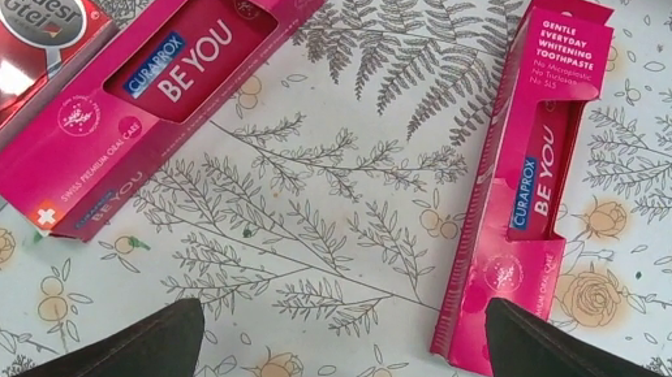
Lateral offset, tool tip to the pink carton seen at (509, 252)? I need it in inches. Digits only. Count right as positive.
+3
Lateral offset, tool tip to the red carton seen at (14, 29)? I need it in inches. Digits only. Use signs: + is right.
-5
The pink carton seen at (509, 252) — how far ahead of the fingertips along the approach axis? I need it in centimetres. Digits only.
5
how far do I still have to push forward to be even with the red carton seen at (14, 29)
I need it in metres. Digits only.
0.11
